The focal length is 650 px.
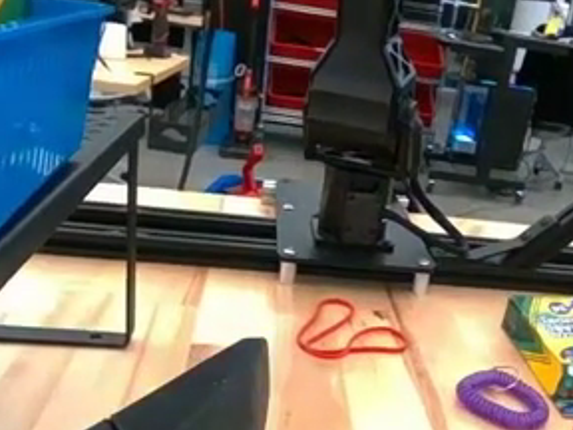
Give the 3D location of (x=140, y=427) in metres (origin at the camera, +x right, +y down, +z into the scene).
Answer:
(-0.017, 0.024, 0.075)

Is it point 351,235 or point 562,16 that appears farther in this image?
point 562,16

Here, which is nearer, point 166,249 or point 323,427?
point 323,427

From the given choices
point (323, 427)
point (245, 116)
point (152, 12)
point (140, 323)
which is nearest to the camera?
point (323, 427)

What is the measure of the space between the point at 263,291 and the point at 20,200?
0.995ft

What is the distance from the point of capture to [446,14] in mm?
3996

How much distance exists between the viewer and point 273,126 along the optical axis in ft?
13.555

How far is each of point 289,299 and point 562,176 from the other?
3989mm

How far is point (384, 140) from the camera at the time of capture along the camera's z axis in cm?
46.9

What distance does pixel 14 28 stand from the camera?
0.507 feet

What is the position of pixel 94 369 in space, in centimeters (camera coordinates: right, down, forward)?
(-10.5, 8.6, 37.0)

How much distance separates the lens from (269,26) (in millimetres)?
3879

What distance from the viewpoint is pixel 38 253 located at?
50.7 cm

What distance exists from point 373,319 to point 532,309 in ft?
0.375

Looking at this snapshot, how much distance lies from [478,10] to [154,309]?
383.6 centimetres

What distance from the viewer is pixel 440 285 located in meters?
0.521

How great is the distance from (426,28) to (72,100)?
3.892 m

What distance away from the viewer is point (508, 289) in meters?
0.523

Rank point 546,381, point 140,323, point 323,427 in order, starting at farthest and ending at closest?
point 140,323
point 546,381
point 323,427

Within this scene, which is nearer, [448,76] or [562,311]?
[562,311]

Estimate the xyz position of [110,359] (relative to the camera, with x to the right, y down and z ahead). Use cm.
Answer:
(-10.0, 8.4, 38.3)

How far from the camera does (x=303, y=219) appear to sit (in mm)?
565

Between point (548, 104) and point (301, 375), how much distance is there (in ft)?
12.741
